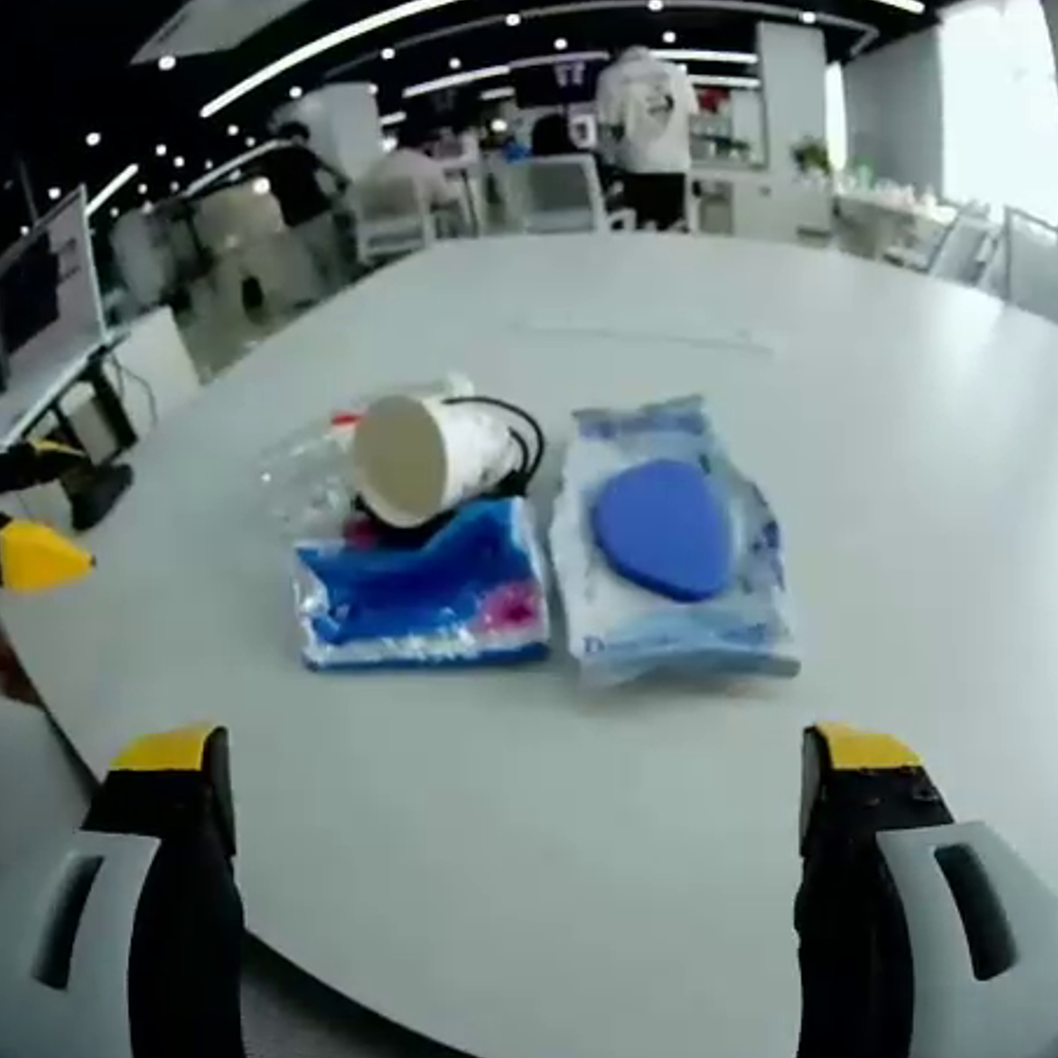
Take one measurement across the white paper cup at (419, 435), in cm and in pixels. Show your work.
Real span ≈ 6.4 cm
Edges: (399, 395), (455, 503)
Span in pixels = √((455 - 399)² + (503 - 395)²) = 122 px
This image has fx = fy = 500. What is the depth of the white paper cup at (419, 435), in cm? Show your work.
Distance from the camera = focal length · real span / span in pixels = 500 · 6.4 / 122 = 26.2 cm
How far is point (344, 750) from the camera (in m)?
0.204
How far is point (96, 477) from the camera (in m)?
0.411
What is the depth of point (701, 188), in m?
2.321
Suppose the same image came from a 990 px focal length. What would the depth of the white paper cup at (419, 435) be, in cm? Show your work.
Distance from the camera = focal length · real span / span in pixels = 990 · 6.4 / 122 = 51.9 cm
